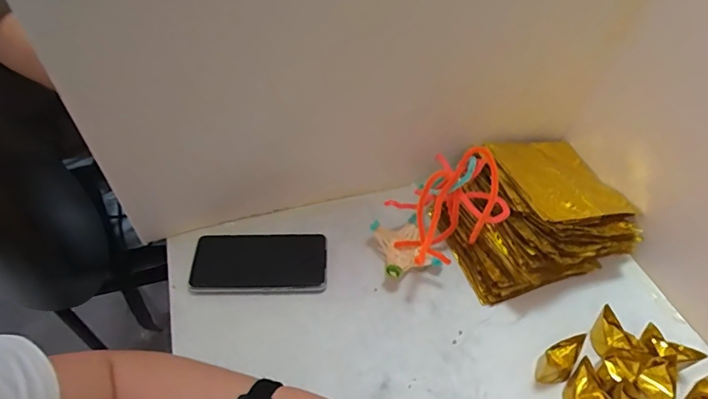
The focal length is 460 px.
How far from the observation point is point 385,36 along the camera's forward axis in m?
0.37

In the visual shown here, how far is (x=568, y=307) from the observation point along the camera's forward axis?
522 mm

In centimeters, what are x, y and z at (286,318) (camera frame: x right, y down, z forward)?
(-7.7, 13.5, 52.1)

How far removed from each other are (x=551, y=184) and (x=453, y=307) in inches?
7.57

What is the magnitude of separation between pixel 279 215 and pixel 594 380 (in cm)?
40.9

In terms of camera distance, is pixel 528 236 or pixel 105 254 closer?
pixel 528 236

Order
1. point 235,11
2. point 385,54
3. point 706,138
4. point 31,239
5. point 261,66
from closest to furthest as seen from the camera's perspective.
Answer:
1. point 235,11
2. point 261,66
3. point 385,54
4. point 706,138
5. point 31,239

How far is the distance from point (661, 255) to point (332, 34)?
0.56m

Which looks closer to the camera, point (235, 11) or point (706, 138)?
point (235, 11)

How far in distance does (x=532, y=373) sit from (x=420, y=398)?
0.12 meters

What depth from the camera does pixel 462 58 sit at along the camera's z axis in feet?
1.46

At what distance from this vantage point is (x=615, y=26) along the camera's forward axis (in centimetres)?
49.5

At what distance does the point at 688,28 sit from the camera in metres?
0.50

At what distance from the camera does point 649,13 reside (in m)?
0.49

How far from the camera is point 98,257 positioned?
2.864 feet

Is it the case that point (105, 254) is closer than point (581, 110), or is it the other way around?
point (581, 110)

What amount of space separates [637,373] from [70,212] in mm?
904

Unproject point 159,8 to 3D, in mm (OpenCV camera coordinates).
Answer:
(-92, -91, 216)

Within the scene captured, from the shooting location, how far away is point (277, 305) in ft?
1.73

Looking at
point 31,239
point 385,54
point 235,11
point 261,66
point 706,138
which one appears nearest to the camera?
point 235,11

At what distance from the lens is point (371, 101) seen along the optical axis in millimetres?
439

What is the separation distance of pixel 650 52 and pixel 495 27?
224mm

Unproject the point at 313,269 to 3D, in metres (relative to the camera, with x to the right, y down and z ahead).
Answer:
(-0.048, 0.083, 0.539)
